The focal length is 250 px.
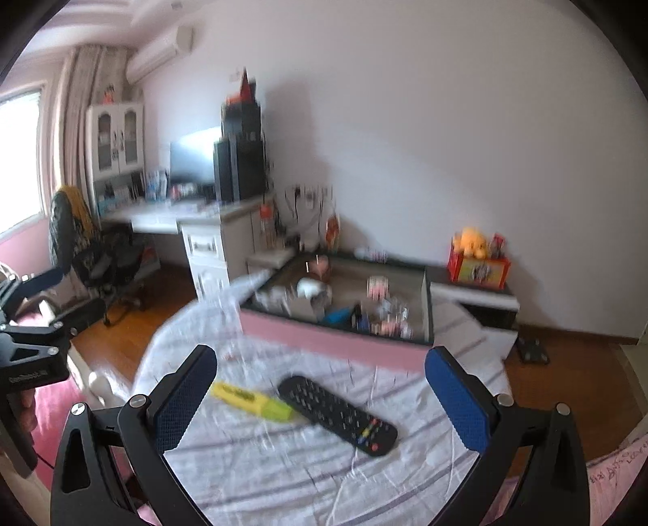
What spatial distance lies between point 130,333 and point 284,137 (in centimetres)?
161.6

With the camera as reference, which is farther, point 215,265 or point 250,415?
point 215,265

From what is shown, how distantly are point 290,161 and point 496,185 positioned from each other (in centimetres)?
119.0

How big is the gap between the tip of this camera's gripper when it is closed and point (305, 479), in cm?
15.9

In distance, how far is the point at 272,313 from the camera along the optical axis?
33.2cm

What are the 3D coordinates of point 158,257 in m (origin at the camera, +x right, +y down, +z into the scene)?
(-1.636, -0.199, 2.173)

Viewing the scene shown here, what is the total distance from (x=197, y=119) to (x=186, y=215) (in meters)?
0.94

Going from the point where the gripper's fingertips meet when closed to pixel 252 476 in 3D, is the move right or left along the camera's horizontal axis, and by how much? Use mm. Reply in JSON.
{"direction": "left", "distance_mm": 63}

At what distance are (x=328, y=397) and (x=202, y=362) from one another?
8.05 inches

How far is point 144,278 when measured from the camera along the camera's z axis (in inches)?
77.81

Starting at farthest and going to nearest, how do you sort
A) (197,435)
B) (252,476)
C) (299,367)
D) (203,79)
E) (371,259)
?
(203,79), (371,259), (299,367), (197,435), (252,476)

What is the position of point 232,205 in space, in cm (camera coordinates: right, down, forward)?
(-44.2, -36.7, 119.0)

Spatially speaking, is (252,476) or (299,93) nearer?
(252,476)

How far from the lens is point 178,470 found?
163 millimetres

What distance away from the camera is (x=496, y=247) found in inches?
44.24

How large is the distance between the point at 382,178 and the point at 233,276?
3.089 ft

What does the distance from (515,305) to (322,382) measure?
3.774ft

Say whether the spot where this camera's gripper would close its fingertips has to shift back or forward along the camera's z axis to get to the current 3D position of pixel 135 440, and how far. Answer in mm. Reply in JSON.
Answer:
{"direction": "back", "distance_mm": 87}

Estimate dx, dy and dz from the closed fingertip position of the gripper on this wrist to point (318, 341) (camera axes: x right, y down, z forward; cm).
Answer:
(-0.1, 4.8, 19.3)

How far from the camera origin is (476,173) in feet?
3.46

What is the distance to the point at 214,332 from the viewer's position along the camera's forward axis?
36.5 cm

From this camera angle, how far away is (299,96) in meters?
1.17

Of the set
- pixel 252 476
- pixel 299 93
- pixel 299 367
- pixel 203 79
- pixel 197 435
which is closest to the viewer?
pixel 252 476

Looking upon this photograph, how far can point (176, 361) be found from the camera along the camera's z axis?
0.991ft

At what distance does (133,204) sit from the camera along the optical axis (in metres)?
1.63

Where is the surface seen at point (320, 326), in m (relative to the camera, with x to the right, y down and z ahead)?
(0.002, 0.062, 0.312)
